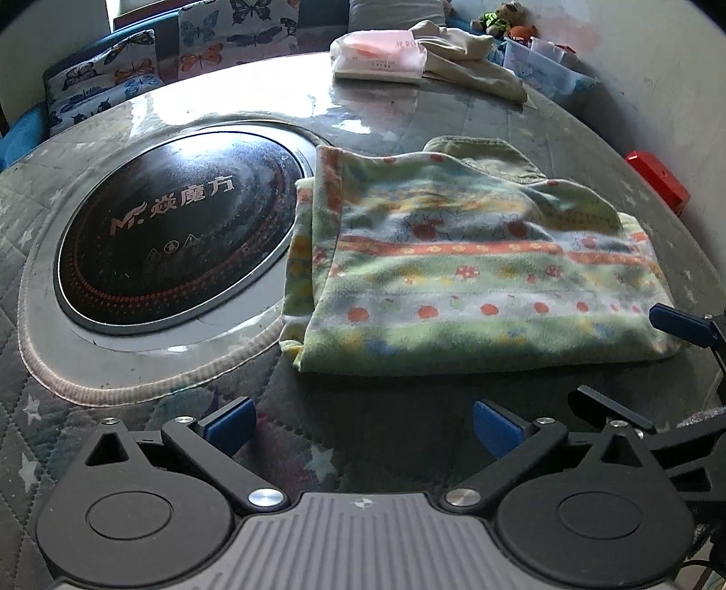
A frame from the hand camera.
- How distant is the spot at (441, 204) from the spot at (222, 223)? Measure in meters. Number only.
= 0.153
- How distant is the spot at (474, 351) from the spot at (128, 82)? Measure in meters. Number only.
= 1.762
- How distant is the spot at (194, 445) from the spot at (480, 422)? Measure in meters. Number only.
= 0.109
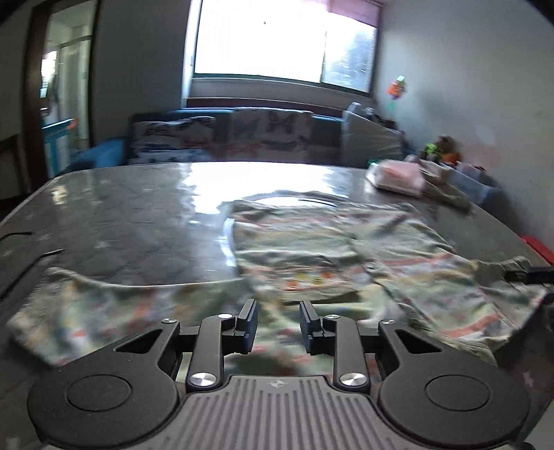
- How distant is the spot at (128, 64) from the spot at (73, 155)? Measure in meters. Number only.
= 2.016
- How distant is the spot at (150, 119) from the spot at (130, 104)? Measure in meters. Number only.
= 0.264
- How distant is the spot at (275, 46) from the spot at (238, 262)? Measure in meters. Number only.
= 2.851
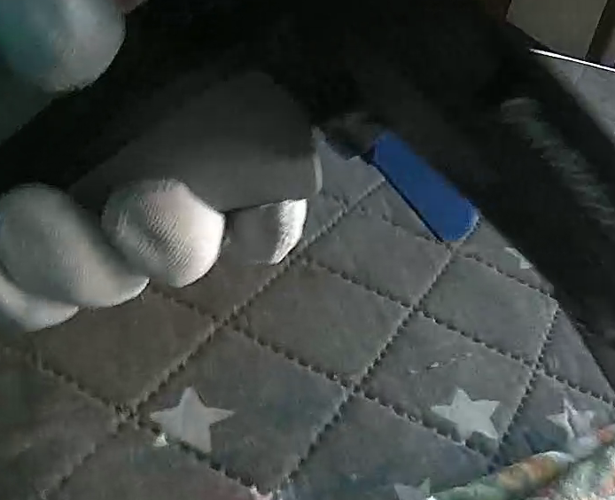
- How distant is the spot at (8, 482) from the spot at (52, 391)? Measure in meters. Number only.
= 0.036
- How distant is the spot at (457, 82) from the spot at (489, 351)? Measure in meters. Number only.
= 0.167
- How distant is the spot at (199, 325) from the spot at (554, 89)? Measure in meters. Number only.
= 0.163
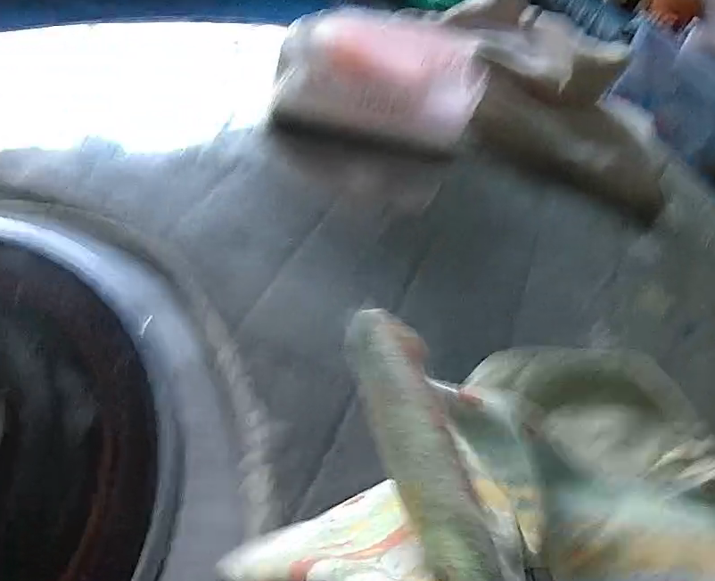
- How distant is the spot at (614, 343) from the spot at (115, 539)? Measure in meters. Number only.
= 0.260
- How distant is the spot at (165, 457) from the spot at (470, 131)? Measure in meters. Number only.
= 0.333
- How distant is the spot at (488, 233) from the spot at (138, 402)? Measure in meters. Number only.
= 0.219
